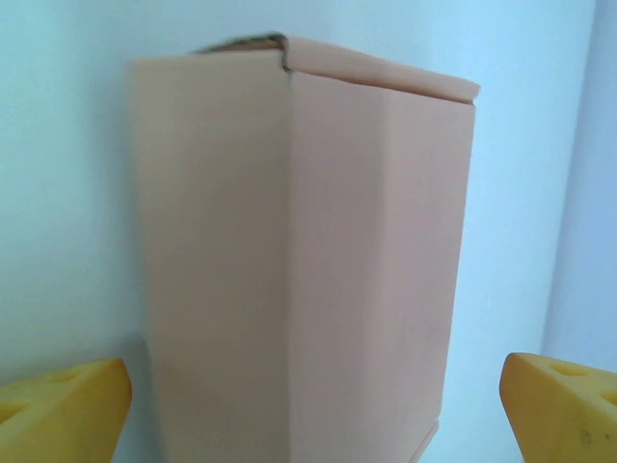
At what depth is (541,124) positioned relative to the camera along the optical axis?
31.8 cm

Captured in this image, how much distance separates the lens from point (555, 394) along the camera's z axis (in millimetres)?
75

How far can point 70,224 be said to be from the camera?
91 millimetres

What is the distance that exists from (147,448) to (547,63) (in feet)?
1.20

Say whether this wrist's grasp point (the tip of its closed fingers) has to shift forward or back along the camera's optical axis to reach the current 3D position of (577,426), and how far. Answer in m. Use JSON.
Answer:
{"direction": "back", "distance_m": 0.025}

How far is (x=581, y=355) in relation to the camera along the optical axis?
1.462 feet

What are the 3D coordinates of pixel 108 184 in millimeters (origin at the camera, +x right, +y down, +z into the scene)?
(-52, -12, 96)

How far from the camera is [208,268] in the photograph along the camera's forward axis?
3.19 inches

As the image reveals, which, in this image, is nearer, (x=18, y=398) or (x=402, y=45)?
(x=18, y=398)

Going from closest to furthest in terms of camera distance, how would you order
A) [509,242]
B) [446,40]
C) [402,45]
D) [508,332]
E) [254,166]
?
[254,166] → [402,45] → [446,40] → [509,242] → [508,332]

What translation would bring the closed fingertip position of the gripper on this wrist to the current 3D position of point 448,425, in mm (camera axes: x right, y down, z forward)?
(111, 123, 210)

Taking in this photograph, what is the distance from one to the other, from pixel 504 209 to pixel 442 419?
171 mm

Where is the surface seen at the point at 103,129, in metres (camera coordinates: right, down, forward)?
(-0.051, -0.025, 0.092)

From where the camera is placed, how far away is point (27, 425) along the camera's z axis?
0.207 ft

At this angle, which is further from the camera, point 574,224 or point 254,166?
point 574,224

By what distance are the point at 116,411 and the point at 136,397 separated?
0.03m

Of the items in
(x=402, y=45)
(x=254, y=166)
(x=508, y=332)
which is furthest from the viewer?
(x=508, y=332)

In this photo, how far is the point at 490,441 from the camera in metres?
0.41

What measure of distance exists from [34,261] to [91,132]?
33mm

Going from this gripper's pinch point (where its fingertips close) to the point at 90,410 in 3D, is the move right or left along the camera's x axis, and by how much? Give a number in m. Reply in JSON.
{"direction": "left", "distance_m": 0.048}

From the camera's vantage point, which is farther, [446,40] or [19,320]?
[446,40]

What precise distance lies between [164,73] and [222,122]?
1.6 centimetres

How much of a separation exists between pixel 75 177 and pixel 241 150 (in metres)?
0.05

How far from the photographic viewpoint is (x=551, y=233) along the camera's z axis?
0.41 m

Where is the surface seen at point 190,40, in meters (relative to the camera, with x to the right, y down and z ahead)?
(-0.033, -0.052, 0.103)

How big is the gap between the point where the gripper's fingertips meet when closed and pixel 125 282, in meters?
0.06

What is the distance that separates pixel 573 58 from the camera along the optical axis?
34.4cm
